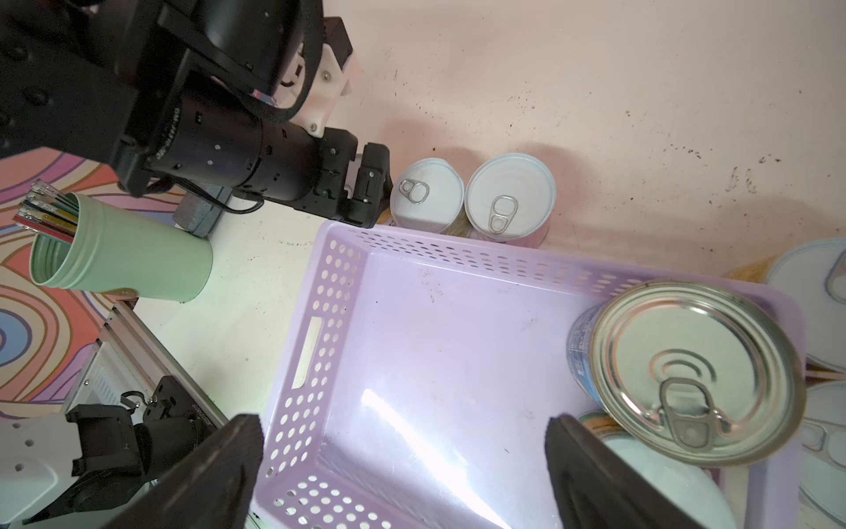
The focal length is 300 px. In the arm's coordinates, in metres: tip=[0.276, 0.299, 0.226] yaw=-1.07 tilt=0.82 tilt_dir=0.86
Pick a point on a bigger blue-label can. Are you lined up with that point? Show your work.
Bigger blue-label can: at (695, 370)
Going straight down, the gripper lands at: (487, 383)
Offset right in the image ≈ 0.120 m
Offset up in the image ≈ 0.017 m
Image right, in the arm's axes = (cos(yaw), sin(yaw)) = (cos(-1.07), sin(-1.07)) = (0.480, -0.877)
Image up, in the arm's axes = (-sin(yaw), cos(yaw)) = (0.877, 0.480)
Move = offset right × image right + offset up × image up = 0.120 × (0.480, -0.877) + 0.017 × (0.877, 0.480) = (0.073, -0.097) m
New position = tip + move = (0.276, 0.299) + (0.073, -0.097) = (0.349, 0.202) m
Length of the move = √(0.073² + (-0.097)²) = 0.121 m
Lined up (within 0.02 m)? 0.121 ≥ 0.02, so no
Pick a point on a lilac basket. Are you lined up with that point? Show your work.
Lilac basket: at (412, 321)
Going straight down, the gripper lands at: (487, 383)
Offset right in the image ≈ -0.077 m
Offset up in the image ≈ 0.058 m
Image right, in the arm's axes = (cos(yaw), sin(yaw)) = (cos(-1.07), sin(-1.07)) = (0.480, -0.877)
Image up, in the arm's axes = (-sin(yaw), cos(yaw)) = (0.877, 0.480)
Move = offset right × image right + offset up × image up = -0.077 × (0.480, -0.877) + 0.058 × (0.877, 0.480) = (0.014, 0.095) m
New position = tip + move = (0.276, 0.299) + (0.014, 0.095) = (0.290, 0.394) m
Length of the move = √(0.014² + 0.095²) = 0.096 m
Lined up (within 0.02 m)? 0.096 ≥ 0.02, so no
